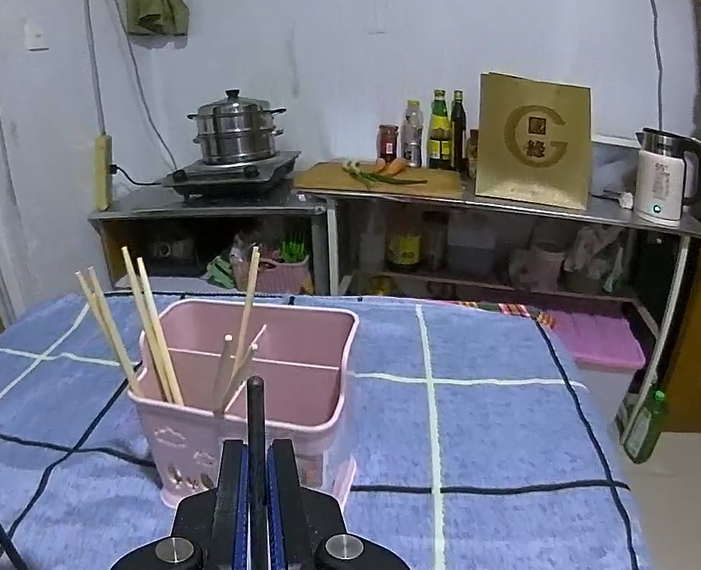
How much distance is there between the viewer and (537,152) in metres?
1.082

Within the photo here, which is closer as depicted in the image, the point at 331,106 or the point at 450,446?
the point at 450,446

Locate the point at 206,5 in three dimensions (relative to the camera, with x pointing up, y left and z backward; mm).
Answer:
(1043, 465, -1466)

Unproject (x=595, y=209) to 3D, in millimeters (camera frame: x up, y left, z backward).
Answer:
(211, -662, -1138)

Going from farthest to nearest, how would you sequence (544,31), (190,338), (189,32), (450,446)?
1. (189,32)
2. (544,31)
3. (450,446)
4. (190,338)

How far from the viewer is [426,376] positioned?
1.638 ft

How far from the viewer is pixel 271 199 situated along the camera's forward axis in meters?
1.283

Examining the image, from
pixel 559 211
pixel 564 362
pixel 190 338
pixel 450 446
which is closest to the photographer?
pixel 190 338

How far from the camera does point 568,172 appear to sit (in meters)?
1.086

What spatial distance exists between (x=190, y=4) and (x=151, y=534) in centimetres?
175.5

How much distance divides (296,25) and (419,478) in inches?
60.79

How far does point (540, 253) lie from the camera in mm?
1481

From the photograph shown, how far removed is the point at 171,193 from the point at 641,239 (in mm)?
1604

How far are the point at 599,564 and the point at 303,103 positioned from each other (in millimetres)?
1587

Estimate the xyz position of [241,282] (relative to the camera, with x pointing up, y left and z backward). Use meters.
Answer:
(0.008, 0.316, -1.361)

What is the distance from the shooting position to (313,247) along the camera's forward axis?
126.7cm

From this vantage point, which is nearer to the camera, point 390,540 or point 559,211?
point 390,540

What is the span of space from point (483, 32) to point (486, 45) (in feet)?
0.151

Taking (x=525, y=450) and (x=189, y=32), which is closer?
(x=525, y=450)

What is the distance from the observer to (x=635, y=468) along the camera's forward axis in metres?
1.243

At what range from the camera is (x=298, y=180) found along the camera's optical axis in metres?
1.262

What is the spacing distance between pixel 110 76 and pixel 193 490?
57.57 inches

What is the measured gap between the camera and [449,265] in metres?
1.565
